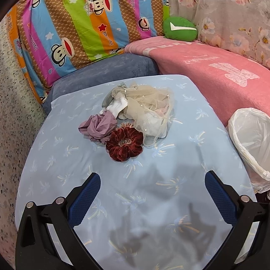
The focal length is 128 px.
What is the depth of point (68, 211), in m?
0.06
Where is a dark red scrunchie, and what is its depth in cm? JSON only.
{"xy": [124, 144], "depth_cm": 28.3}
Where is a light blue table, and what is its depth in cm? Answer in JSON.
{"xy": [71, 172], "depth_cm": 25.5}
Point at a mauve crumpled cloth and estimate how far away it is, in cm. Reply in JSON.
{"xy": [98, 127], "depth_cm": 27.4}
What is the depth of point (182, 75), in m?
0.54
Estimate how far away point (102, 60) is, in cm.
87.1
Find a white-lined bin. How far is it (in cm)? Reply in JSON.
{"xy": [261, 144], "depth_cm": 35.5}
